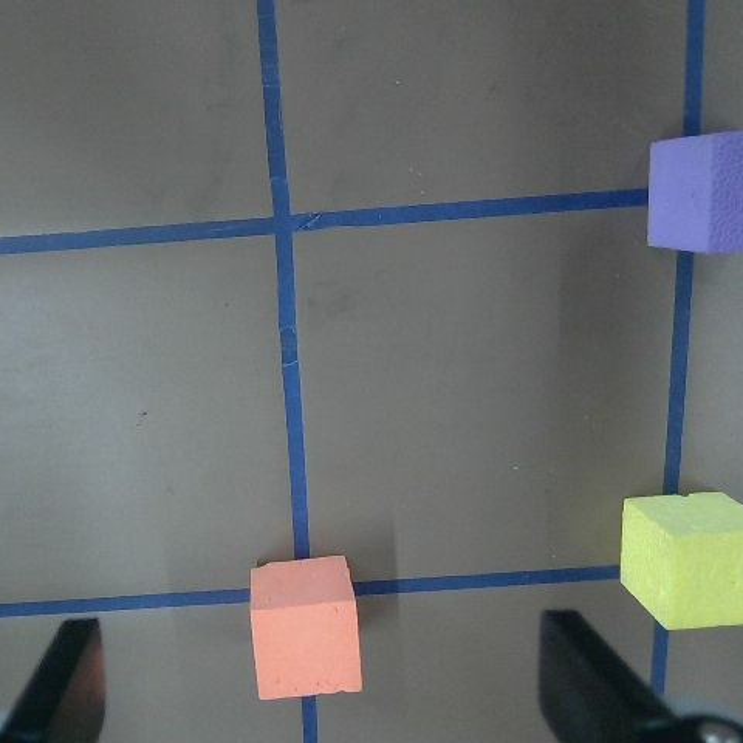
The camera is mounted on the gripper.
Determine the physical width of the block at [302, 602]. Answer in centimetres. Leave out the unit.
6.0
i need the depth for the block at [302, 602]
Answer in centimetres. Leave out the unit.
41.5
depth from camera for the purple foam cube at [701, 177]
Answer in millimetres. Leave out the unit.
367
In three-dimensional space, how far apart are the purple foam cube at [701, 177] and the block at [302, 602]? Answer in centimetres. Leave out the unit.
31.4
